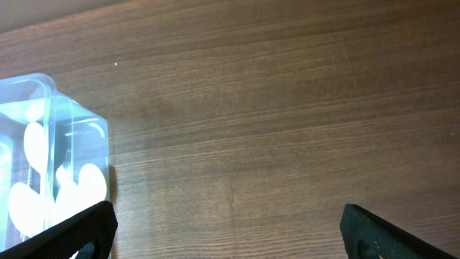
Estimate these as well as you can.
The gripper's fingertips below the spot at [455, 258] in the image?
No.

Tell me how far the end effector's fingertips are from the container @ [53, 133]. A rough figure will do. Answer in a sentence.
The container @ [53, 133] is located 19 cm from the end effector's fingertips.

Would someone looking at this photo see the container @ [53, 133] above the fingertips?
Yes.

